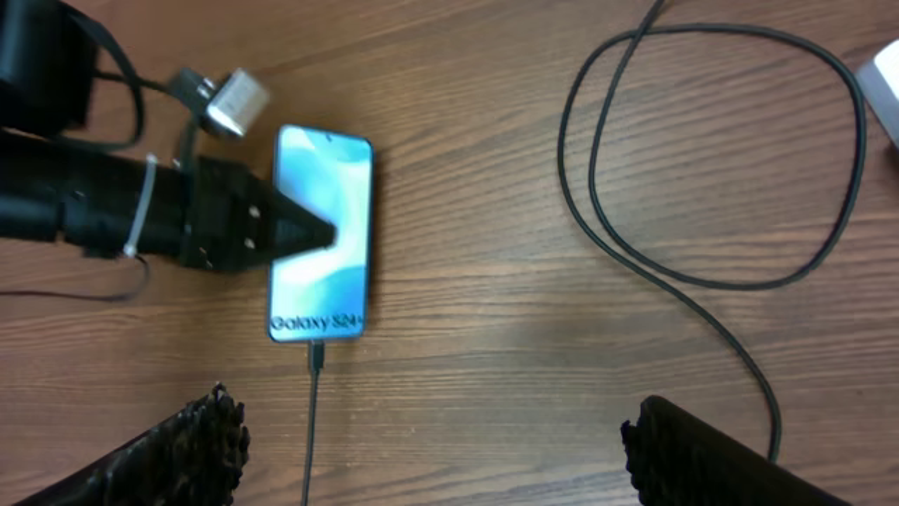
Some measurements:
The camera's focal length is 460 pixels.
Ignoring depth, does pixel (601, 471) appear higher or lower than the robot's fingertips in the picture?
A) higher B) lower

B

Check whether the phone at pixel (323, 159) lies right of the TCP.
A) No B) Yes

A

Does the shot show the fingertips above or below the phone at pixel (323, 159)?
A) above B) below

B

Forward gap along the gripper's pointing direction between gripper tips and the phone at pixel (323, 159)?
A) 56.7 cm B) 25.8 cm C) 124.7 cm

B

